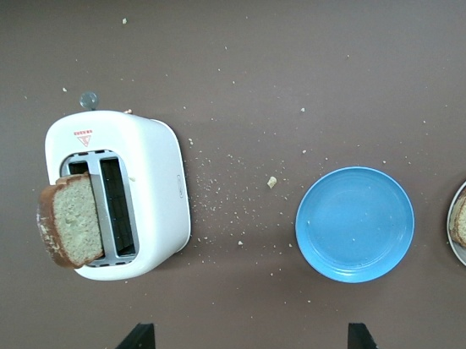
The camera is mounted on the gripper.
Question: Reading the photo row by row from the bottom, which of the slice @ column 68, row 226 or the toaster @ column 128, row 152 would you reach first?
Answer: The slice

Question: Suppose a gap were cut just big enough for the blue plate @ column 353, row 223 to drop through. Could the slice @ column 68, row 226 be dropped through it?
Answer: Yes

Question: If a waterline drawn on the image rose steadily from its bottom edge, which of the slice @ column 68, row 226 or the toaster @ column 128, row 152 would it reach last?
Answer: The toaster

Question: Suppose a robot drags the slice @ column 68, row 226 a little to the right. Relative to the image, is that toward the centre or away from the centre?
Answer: Toward the centre

